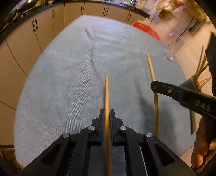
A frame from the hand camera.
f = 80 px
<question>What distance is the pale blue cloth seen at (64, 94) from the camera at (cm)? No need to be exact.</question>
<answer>14 cm</answer>
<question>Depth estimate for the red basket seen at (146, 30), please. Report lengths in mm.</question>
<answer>712 mm</answer>
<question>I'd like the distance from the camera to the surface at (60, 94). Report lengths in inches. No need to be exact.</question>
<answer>5 in</answer>
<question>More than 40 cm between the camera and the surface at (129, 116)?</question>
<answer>no</answer>
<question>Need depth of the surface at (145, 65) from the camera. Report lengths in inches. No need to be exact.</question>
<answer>9 in</answer>
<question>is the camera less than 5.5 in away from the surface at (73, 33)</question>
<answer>no</answer>
